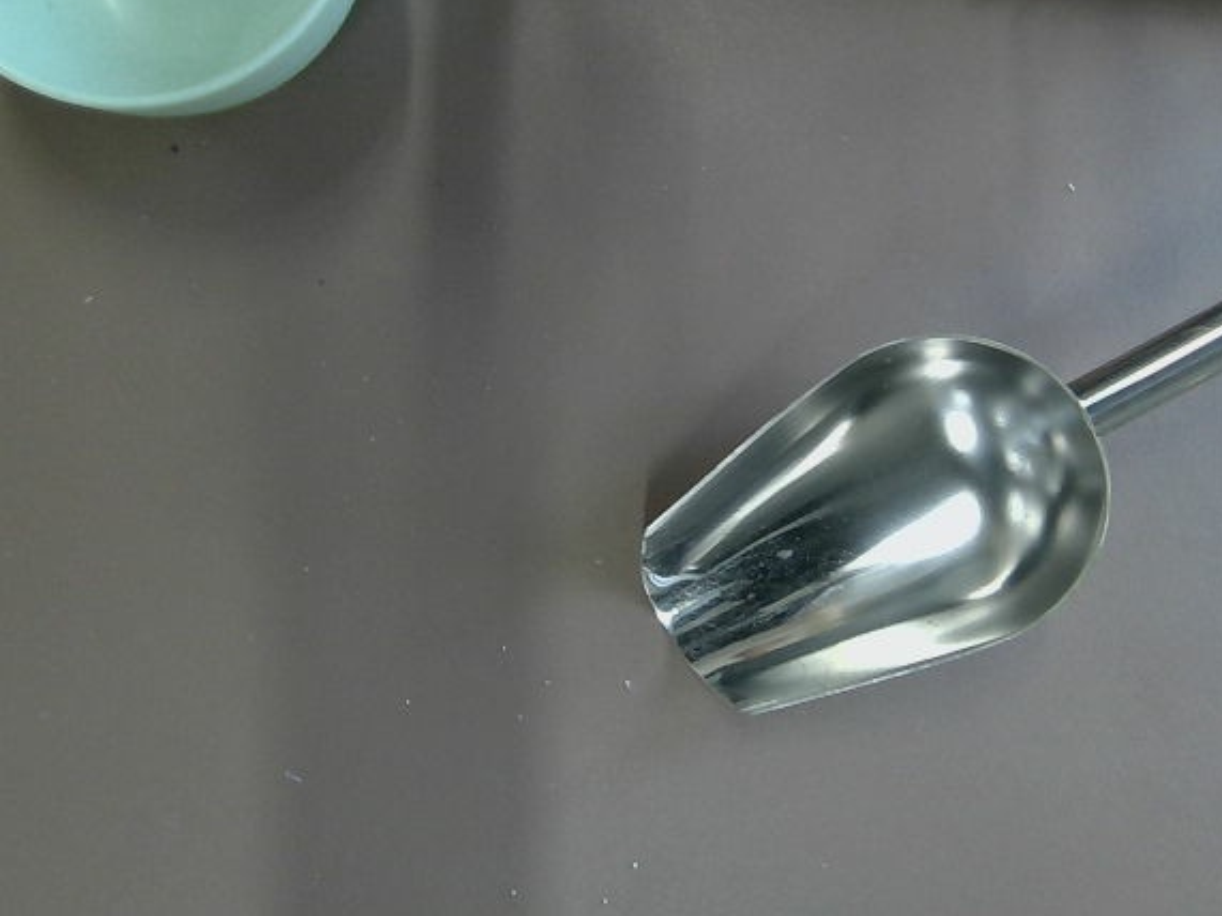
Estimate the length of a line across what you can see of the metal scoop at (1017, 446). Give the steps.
Physical size ≈ 8.1 cm
Edges: (982, 339), (1066, 591)
Apparent size = √((1066 − 982)² + (591 − 339)²) = 266 px
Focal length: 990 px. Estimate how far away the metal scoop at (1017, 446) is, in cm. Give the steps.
Distance = focal length × physical size ÷ apparent size = 990 × 8.1 ÷ 266 = 30.1 cm
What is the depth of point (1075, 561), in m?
0.298
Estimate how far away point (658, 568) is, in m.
0.325
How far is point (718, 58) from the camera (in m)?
0.327
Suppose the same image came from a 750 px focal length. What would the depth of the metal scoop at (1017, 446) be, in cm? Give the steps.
Distance = focal length × physical size ÷ apparent size = 750 × 8.1 ÷ 266 = 22.8 cm
